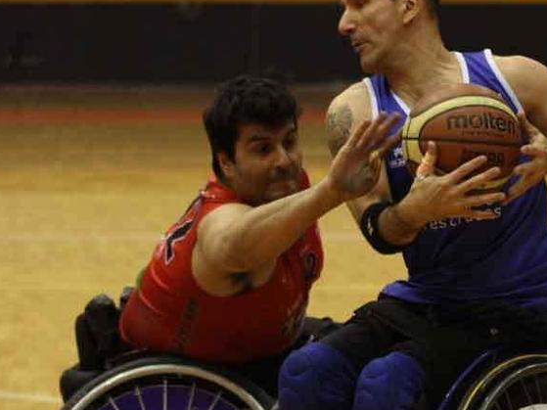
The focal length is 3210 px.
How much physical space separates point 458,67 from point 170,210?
11705 mm

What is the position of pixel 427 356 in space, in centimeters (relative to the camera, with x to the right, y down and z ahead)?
(34, 34, 712)

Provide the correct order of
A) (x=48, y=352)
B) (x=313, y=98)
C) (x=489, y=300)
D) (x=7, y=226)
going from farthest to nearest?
(x=313, y=98) → (x=7, y=226) → (x=48, y=352) → (x=489, y=300)

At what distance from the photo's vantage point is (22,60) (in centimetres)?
3553

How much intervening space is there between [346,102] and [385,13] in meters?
0.23

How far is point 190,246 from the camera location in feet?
24.6

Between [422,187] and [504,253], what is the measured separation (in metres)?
0.85

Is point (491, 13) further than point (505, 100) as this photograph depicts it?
Yes

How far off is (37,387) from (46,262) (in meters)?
4.85

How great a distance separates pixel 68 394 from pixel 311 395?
1.05 meters

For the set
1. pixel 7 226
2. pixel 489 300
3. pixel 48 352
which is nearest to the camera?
pixel 489 300

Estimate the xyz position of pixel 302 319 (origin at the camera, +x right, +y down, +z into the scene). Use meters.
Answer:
(0.07, 0.28, 7.95)

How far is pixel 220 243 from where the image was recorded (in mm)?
7041

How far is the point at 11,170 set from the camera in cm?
2313

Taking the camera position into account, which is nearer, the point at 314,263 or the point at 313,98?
the point at 314,263

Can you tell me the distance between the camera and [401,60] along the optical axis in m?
7.68

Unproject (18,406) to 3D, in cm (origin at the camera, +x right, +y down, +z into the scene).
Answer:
(-86, 68, 1089)

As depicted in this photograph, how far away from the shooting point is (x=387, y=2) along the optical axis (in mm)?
7636

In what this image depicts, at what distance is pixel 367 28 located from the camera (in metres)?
7.63

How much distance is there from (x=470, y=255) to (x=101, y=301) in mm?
1023

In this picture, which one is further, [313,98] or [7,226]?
[313,98]

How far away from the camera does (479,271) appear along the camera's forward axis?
24.3 ft

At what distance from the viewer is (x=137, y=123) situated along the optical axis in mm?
29825
